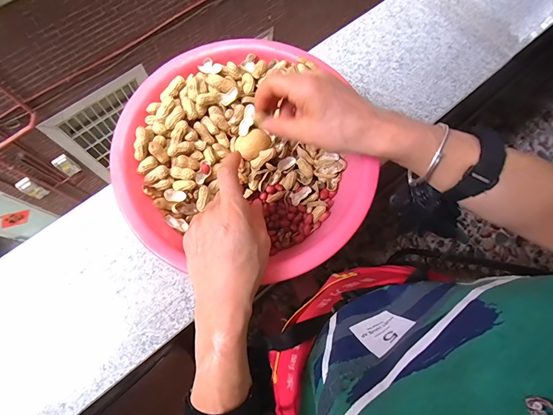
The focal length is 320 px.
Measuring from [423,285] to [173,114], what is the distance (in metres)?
0.309

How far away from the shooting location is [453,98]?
0.452m

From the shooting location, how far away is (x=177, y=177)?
0.343 m

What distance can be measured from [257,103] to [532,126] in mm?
1965

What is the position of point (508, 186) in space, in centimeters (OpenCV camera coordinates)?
(20.3, -1.8, 28.0)

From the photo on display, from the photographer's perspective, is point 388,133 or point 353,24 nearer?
point 388,133

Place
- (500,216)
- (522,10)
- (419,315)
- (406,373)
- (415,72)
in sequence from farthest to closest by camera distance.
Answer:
(522,10), (415,72), (500,216), (419,315), (406,373)

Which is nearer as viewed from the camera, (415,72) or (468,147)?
(468,147)

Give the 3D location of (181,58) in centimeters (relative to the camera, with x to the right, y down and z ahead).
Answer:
(-10.5, -16.4, 35.0)

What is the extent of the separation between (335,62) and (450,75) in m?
0.166

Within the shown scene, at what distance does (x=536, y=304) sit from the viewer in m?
0.201

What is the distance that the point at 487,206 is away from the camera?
297 millimetres

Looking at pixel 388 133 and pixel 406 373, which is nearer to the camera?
pixel 406 373

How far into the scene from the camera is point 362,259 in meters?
1.333

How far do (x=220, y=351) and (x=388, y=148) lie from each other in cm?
21.3

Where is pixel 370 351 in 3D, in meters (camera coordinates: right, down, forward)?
(0.078, 0.121, 0.267)

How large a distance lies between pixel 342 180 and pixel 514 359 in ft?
0.745

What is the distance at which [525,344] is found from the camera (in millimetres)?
182

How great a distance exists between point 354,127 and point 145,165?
0.212m

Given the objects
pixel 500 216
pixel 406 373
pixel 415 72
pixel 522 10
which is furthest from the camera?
pixel 522 10

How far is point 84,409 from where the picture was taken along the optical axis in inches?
12.88

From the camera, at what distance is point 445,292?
26.3cm

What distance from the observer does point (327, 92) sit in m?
0.267
